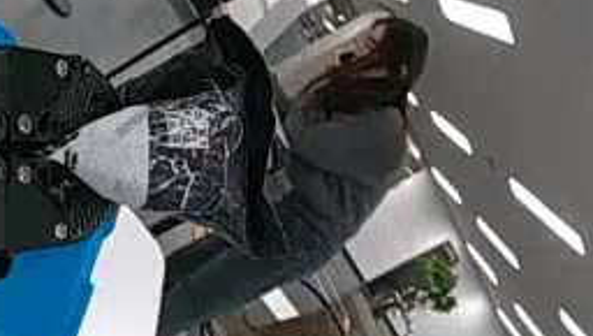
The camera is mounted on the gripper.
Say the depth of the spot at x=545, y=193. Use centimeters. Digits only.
489.7
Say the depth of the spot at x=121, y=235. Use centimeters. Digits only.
72.7
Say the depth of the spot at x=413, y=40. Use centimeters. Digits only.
148.4
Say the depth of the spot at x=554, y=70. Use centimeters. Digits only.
365.2
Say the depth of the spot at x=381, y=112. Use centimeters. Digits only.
146.9
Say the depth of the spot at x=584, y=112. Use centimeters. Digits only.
357.7
